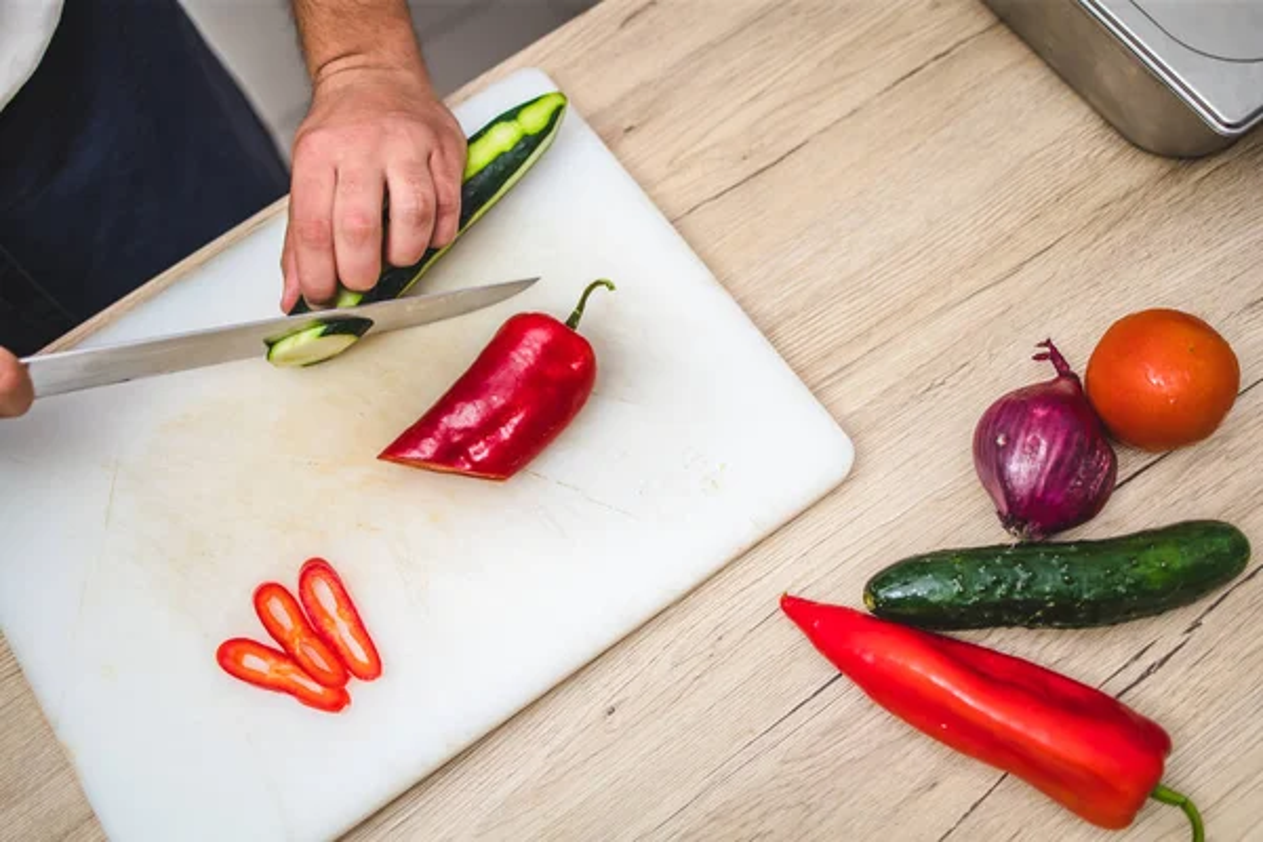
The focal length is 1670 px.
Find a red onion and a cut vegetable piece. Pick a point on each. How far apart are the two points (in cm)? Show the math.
Red onion: pixel (1045, 455), depth ~ 70.3 cm
Cut vegetable piece: pixel (476, 188), depth ~ 78.8 cm
Gap across the image ~ 27.6 cm
Depth gap = 78.8 - 70.3 = 8.5 cm
Straight-line distance = sqrt(gap across the image**2 + depth gap**2) = sqrt(27.6**2 + 8.5**2) = 28.9 cm
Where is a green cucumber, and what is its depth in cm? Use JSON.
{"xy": [1061, 579], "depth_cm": 69.2}
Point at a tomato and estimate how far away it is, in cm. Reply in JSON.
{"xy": [1163, 379], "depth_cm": 69.5}
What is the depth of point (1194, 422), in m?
0.703
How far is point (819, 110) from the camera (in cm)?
82.9
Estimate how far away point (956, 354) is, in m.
0.771
